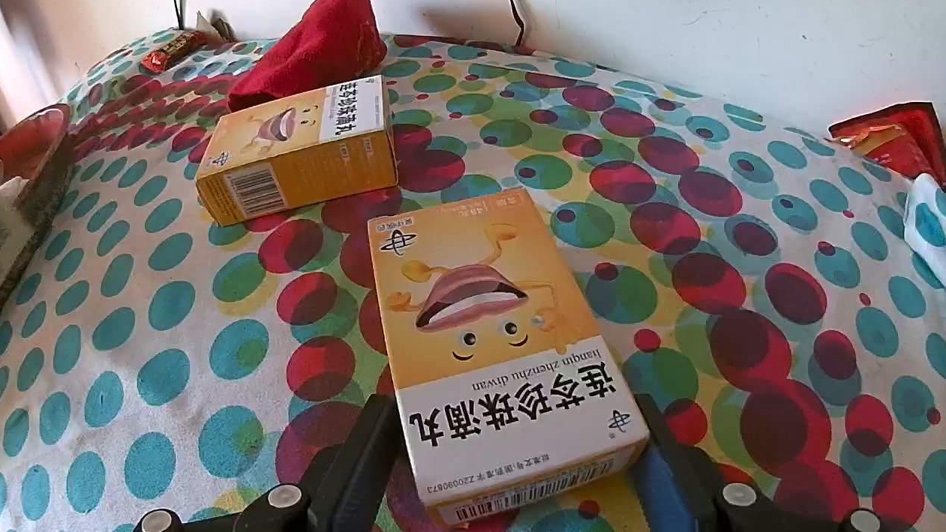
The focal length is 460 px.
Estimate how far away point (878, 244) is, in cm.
16.6
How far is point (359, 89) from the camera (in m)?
0.18
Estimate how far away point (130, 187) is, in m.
0.20
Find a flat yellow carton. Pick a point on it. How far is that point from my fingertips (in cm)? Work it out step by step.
Where the fingertips would meet: at (510, 414), depth ≈ 12.9 cm
Flat yellow carton: at (494, 334), depth ≈ 10.7 cm
Forward = object depth - fingertip depth = 10.7 - 12.9 = -2.2 cm
Right of the fingertips ≈ -0.4 cm
Down from the fingertips ≈ -2.6 cm
Straight-line distance = √(forward² + right² + down²) = √((-2.2)² + (-0.4)² + (-2.6)²) = 3.4 cm
